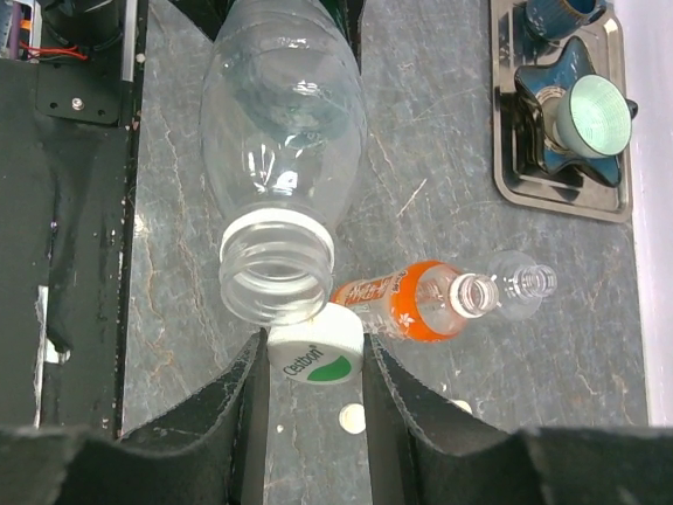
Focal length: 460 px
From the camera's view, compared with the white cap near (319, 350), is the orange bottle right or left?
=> right
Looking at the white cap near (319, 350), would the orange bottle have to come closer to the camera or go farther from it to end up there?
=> closer
